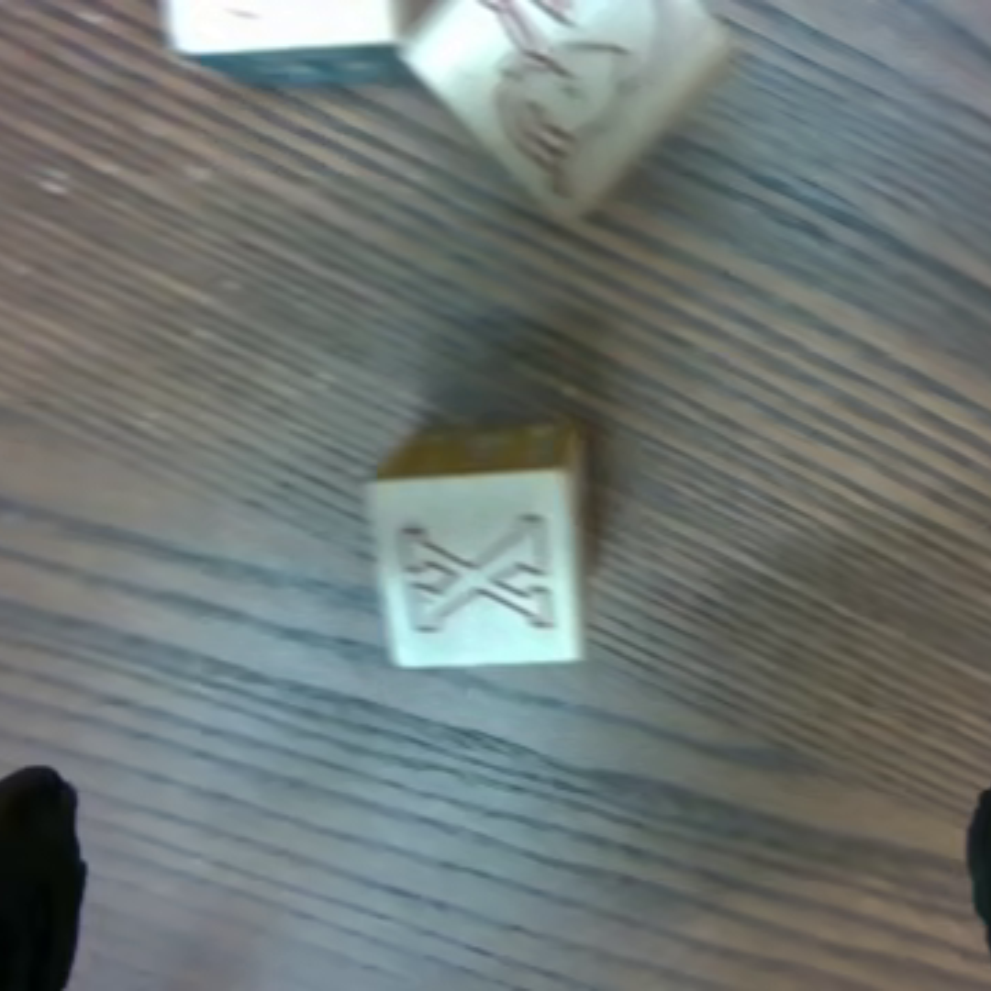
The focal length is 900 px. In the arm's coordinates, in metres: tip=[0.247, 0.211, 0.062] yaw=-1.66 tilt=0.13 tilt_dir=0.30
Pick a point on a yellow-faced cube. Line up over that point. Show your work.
Yellow-faced cube: at (477, 491)
Going straight down, the gripper lands at: (559, 639)
Offset right in the picture: about -0.012 m
Offset up in the picture: about 0.022 m
Picture right, in the arm's axes = (cos(yaw), sin(yaw)) = (cos(-1.66), sin(-1.66)) = (-0.089, -0.996)
Picture up, in the arm's axes = (-sin(yaw), cos(yaw)) = (0.996, -0.089)
Move = offset right * picture right + offset up * picture up = -0.012 * (-0.089, -0.996) + 0.022 * (0.996, -0.089) = (0.023, 0.010) m
New position = tip + move = (0.247, 0.211) + (0.023, 0.010) = (0.270, 0.221) m
Length of the move = sqrt(0.023^2 + 0.010^2) = 0.025 m
Already lined up (within 0.02 m)? 0.025 >= 0.02, so no
